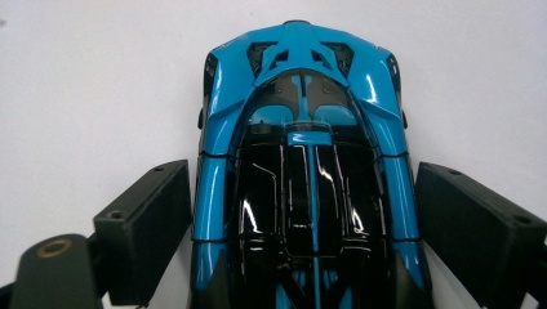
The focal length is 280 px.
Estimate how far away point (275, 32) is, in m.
0.090
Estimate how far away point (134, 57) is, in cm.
12.6
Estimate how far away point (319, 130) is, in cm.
7.5
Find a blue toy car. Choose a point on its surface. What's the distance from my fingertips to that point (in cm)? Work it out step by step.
Where the fingertips would meet: at (295, 170), depth ≈ 11.2 cm
Blue toy car: at (306, 236), depth ≈ 6.7 cm
Forward = object depth − fingertip depth = 6.7 − 11.2 = -4.5 cm
Right of the fingertips ≈ -0.1 cm
Down from the fingertips ≈ 1.3 cm
Total distance = √(forward² + right² + down²) = √((-4.5)² + (-0.1)² + 1.3²) = 4.7 cm
